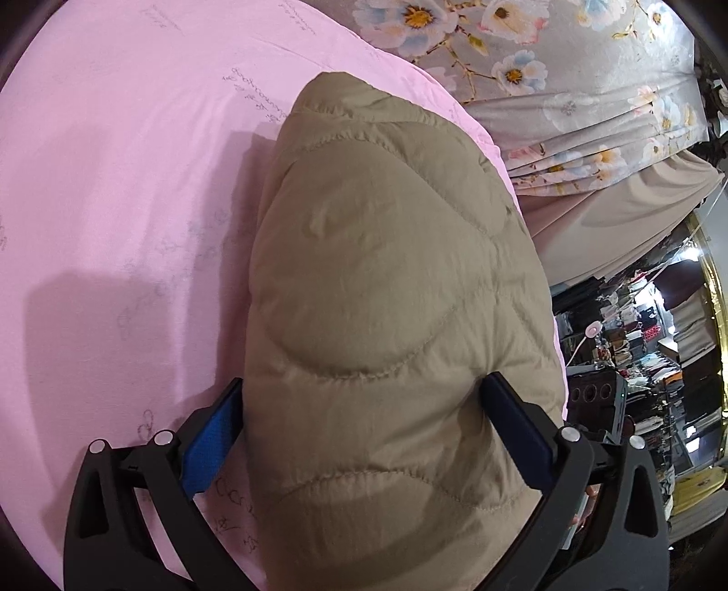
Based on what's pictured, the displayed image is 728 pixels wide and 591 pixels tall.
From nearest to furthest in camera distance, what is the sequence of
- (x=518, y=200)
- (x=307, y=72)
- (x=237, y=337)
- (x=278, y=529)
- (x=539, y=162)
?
(x=278, y=529)
(x=237, y=337)
(x=307, y=72)
(x=539, y=162)
(x=518, y=200)

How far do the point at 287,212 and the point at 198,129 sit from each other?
0.404ft

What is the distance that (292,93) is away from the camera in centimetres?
22.7

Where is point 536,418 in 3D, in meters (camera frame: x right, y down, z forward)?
(0.055, 0.039, 0.070)

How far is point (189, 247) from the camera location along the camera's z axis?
123mm

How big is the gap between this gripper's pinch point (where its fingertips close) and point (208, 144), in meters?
0.170

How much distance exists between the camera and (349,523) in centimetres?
6.3

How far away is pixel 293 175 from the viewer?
0.109 meters

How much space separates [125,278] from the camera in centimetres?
9.5

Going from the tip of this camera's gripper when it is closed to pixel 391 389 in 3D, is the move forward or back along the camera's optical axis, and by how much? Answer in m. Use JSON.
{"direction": "back", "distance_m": 0.047}

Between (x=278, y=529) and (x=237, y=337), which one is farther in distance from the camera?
(x=237, y=337)

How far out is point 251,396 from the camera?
0.093 metres

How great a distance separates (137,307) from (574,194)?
4.011 feet

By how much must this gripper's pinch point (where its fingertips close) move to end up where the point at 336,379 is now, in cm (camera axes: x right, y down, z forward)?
(-0.8, -0.9, -4.8)

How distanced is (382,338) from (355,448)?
0.115 ft

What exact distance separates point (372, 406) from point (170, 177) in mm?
157

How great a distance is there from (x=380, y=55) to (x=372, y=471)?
2.272ft

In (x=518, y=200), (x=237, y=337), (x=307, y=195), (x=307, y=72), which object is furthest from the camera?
(x=518, y=200)

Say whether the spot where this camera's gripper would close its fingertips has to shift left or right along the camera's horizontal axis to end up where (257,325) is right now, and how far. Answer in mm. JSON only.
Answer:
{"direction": "left", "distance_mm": 39}

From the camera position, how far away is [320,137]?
4.47 inches

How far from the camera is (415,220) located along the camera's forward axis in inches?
4.02

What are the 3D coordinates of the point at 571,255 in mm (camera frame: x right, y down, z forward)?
(947, -182, 1012)

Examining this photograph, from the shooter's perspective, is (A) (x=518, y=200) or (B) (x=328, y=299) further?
(A) (x=518, y=200)

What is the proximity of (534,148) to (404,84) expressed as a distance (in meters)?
0.567

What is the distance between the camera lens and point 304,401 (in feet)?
0.267

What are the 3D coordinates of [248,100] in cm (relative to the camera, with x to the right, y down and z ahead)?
(-9.8, -16.7, 18.3)

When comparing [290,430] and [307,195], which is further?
[307,195]
